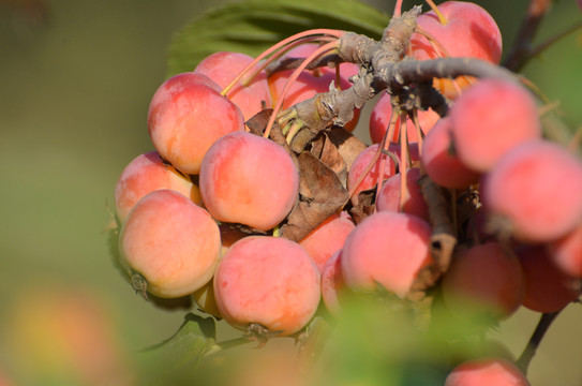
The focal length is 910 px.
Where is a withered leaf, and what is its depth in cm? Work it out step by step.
Location: (313, 197)
Edges: (298, 240), (325, 165)
Apparent size = √((325 − 298)² + (240 − 165)²) = 80 px
Physical size ≈ 1.8 cm
Distance = focal length × physical size / apparent size = 910 × 1.8 / 80 = 20.5 cm
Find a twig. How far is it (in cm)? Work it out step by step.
Location: (535, 340)
Edges: (520, 369), (552, 312)
Apparent size = √((552 − 520)² + (369 − 312)²) = 65 px
Physical size ≈ 1.4 cm
Distance = focal length × physical size / apparent size = 910 × 1.4 / 65 = 19.6 cm
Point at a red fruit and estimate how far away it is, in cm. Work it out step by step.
Location: (170, 243)
Edges: (145, 196), (195, 290)
Apparent size = √((195 − 145)² + (290 − 196)²) = 106 px
Physical size ≈ 2.3 cm
Distance = focal length × physical size / apparent size = 910 × 2.3 / 106 = 19.7 cm
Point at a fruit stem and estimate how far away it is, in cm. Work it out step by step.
Location: (277, 48)
Edges: (221, 92), (343, 31)
Apparent size = √((343 − 221)² + (92 − 31)²) = 136 px
Physical size ≈ 3.2 cm
Distance = focal length × physical size / apparent size = 910 × 3.2 / 136 = 21.4 cm
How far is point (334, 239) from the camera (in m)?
0.21
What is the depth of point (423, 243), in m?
0.17
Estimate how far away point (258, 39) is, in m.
0.26
